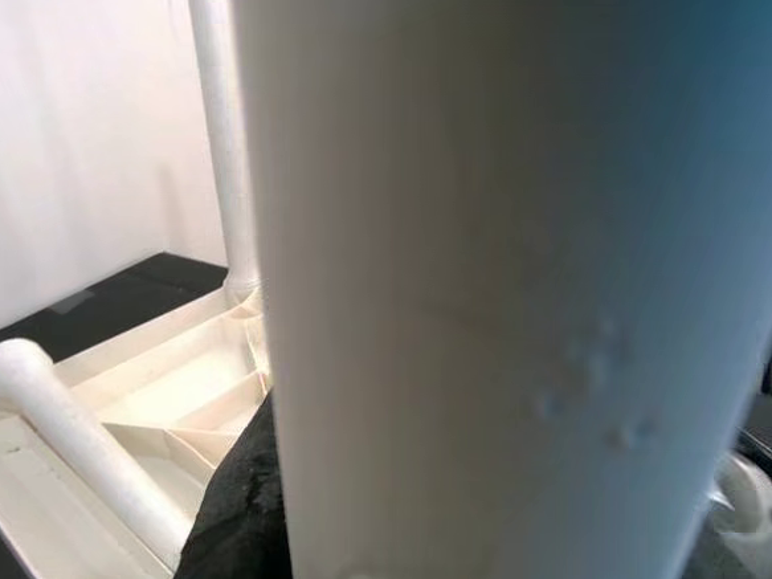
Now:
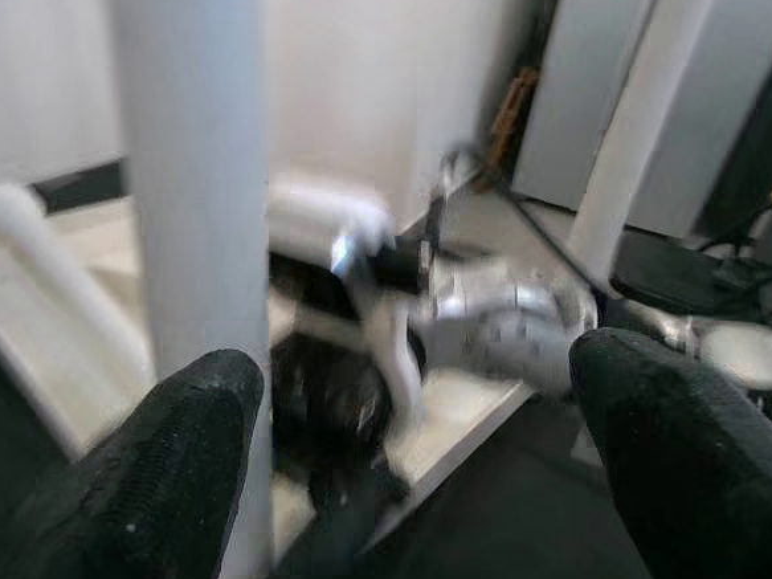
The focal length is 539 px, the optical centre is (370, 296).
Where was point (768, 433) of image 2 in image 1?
on the gripper
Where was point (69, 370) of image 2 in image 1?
[87, 552]
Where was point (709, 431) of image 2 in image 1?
on the gripper
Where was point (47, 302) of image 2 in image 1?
[60, 470]
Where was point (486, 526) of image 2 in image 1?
out of view
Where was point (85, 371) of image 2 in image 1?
[104, 551]
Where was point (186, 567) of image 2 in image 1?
on the gripper
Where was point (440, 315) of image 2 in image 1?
hidden
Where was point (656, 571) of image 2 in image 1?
on the gripper
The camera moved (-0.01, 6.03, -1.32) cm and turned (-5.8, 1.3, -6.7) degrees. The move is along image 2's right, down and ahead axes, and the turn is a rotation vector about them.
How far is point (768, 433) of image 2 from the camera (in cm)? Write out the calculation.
Match in image 1: it moves with the camera, so can't triangulate
Estimated depth: about 6.3 cm
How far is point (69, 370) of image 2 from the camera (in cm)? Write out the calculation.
Match in image 1: (87, 552)
Lens distortion: small
Without the rotation = (87, 552) rotated by (5.8, -1.3, 6.7) degrees = (58, 457)
Parallax in y = 457 - 370 = 87 px
Pixels from centre = 457 - 296 = 161 px
Depth = (focal length * move down - pixels from centre * move ahead) / parallax = (539 * 6.03 - 161 * (-1.32)) / 87 = (3250.17 - (-212.52)) / 87 = 3462.69 / 87 = 39.8 cm
